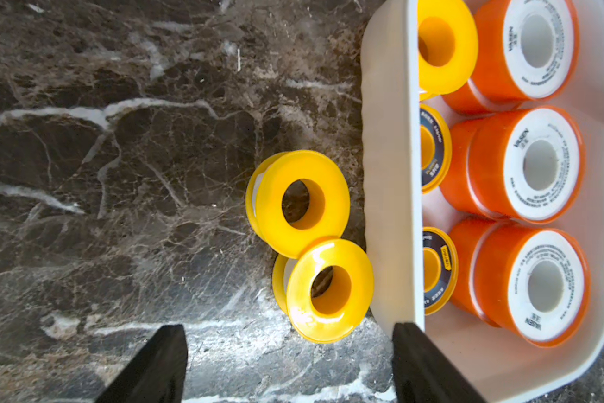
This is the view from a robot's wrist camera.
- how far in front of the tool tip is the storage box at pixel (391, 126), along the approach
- I'd say 0.098 m.
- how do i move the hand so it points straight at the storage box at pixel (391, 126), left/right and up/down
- Just 0.057 m right and 0.027 m up.
